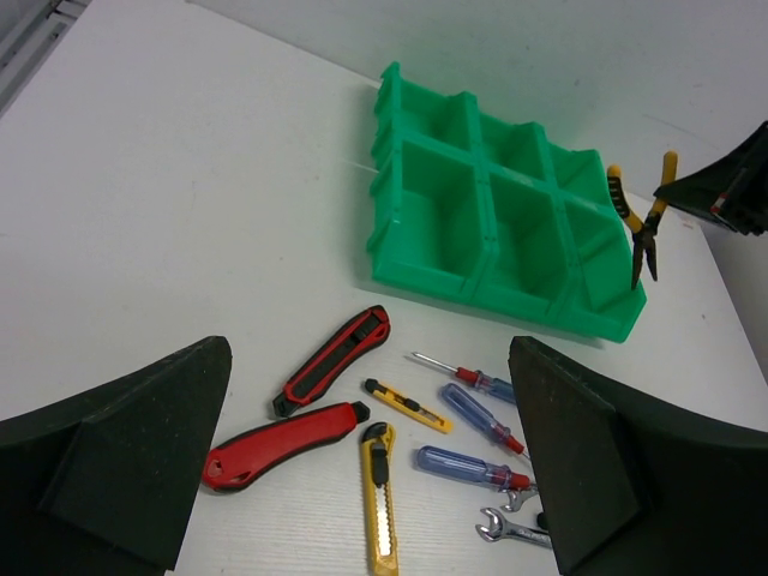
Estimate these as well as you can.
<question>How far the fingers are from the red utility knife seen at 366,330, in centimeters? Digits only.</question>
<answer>32</answer>
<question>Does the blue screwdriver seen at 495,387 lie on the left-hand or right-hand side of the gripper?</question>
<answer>right</answer>
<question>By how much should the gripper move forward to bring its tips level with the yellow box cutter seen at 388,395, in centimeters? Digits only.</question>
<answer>13</answer>
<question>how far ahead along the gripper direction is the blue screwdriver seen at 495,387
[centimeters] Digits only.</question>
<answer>16</answer>
